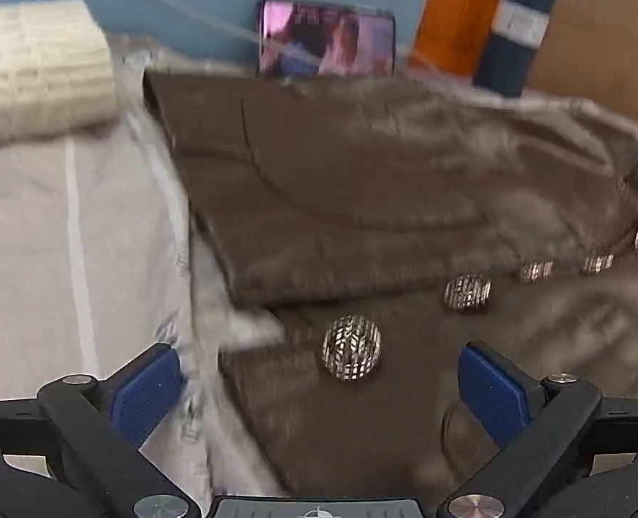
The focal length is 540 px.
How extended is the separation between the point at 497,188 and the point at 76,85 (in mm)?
263

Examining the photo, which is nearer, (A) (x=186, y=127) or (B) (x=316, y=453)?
(B) (x=316, y=453)

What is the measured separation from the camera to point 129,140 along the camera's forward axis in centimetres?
28.2

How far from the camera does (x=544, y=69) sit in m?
0.695

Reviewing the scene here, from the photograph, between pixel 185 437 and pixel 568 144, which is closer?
pixel 185 437

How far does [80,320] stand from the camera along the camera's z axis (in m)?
0.174

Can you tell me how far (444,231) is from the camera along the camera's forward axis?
0.905 ft

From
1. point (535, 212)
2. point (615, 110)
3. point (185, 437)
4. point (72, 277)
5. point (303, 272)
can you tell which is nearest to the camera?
point (185, 437)

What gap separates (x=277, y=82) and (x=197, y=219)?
154mm

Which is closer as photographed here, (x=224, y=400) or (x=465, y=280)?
(x=224, y=400)

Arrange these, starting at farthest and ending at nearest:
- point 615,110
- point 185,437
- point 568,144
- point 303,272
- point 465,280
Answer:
point 615,110
point 568,144
point 465,280
point 303,272
point 185,437

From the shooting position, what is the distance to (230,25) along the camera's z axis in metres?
0.429

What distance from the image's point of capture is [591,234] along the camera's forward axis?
314 millimetres

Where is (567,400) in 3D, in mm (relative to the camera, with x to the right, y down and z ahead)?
(45, 27, 89)

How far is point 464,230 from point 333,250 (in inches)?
3.34

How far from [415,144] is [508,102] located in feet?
0.996

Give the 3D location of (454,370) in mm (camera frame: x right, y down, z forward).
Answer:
(51, 43, 196)

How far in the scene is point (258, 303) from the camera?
200mm

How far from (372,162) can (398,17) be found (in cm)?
30.0

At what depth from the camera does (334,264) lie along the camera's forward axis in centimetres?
23.0

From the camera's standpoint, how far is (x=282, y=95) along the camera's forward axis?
33.1 cm

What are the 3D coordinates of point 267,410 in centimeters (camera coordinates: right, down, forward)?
(-1.6, 4.8, 16.5)

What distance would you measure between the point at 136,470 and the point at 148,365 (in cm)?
4.6
